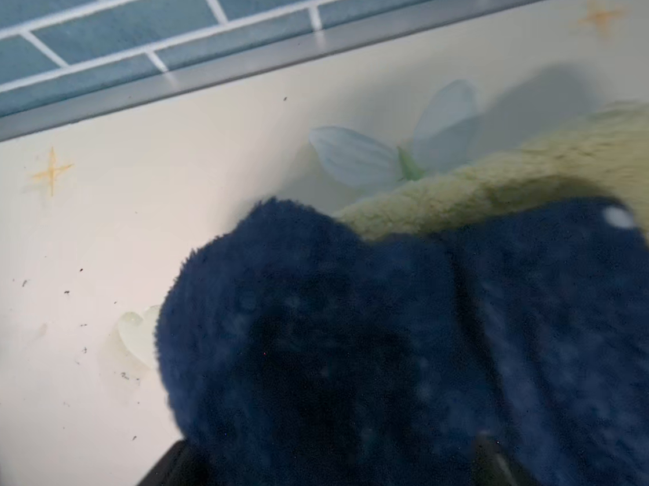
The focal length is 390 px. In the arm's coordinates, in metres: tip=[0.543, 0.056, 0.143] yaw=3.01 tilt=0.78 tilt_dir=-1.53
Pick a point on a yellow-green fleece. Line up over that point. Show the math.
Yellow-green fleece: at (545, 164)
Spot straight below the gripper: (360, 400)
Error right in the picture ≈ 0.091 m
Error up in the picture ≈ 0.103 m
Picture right, in the arm's axes = (cos(yaw), sin(yaw)) = (cos(3.01), sin(3.01)) = (-0.991, 0.131)
Picture up, in the arm's axes = (-sin(yaw), cos(yaw)) = (-0.131, -0.991)
Move = error right · picture right + error up · picture up = 0.091 · (-0.991, 0.131) + 0.103 · (-0.131, -0.991) = (-0.104, -0.090) m
New position = tip + move = (0.543, 0.056) + (-0.104, -0.090) = (0.439, -0.034) m
Length of the move = √((-0.104)² + (-0.090)²) = 0.138 m
Lined up to begin with (within 0.02 m)? 0.138 ≥ 0.02, so no
